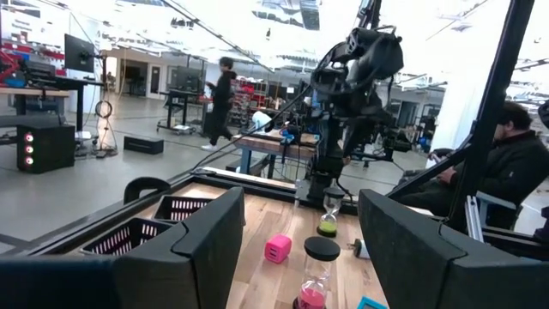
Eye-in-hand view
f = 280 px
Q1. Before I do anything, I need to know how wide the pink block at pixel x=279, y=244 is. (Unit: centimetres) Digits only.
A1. 4.3

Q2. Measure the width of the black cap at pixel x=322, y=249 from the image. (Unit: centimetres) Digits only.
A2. 4.2

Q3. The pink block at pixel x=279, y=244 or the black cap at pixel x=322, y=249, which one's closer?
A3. black cap

